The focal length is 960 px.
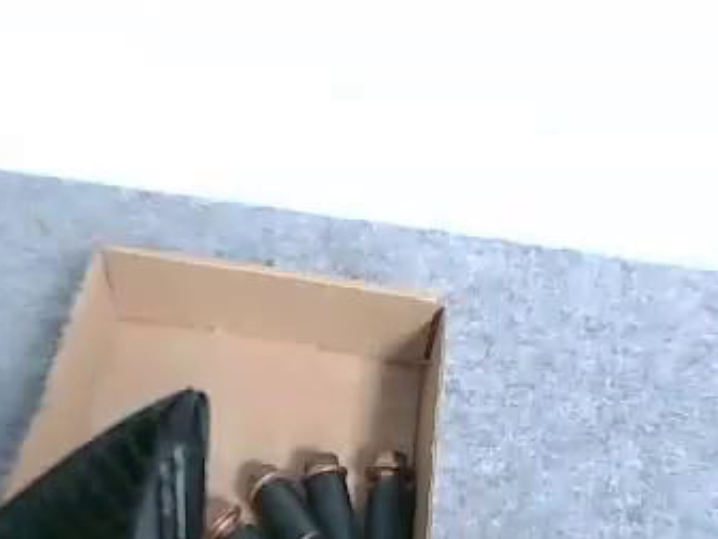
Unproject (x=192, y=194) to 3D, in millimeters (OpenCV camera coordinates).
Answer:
(-88, -40, 503)

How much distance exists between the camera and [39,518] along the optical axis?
0.317 ft

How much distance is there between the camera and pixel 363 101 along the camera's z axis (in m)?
0.446

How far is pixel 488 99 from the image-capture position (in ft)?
1.439

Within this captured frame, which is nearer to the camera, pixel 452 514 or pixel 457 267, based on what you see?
pixel 452 514

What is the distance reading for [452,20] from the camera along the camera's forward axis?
0.406 metres

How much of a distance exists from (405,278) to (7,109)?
0.218 meters

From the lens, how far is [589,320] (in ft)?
1.549

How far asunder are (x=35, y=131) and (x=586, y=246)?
0.290 meters

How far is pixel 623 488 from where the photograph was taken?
0.422 m

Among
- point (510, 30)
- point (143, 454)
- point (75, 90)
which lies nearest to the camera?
point (143, 454)

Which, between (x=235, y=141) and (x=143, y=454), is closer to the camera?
(x=143, y=454)

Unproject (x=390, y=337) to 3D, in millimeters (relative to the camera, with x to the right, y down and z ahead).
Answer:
(14, 31, 435)

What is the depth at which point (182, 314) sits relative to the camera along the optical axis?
443 mm

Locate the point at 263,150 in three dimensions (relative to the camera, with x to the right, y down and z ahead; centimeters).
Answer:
(-4.8, -6.0, 47.8)

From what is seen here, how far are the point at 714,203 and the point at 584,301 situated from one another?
77mm

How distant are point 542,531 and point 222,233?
20.8cm

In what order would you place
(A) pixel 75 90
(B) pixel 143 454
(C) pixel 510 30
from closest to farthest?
1. (B) pixel 143 454
2. (C) pixel 510 30
3. (A) pixel 75 90

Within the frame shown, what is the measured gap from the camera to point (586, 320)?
472 millimetres

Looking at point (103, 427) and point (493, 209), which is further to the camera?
point (493, 209)

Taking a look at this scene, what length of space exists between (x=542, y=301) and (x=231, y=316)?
15.2 cm

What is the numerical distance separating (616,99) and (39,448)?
0.935ft

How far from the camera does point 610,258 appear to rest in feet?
1.624
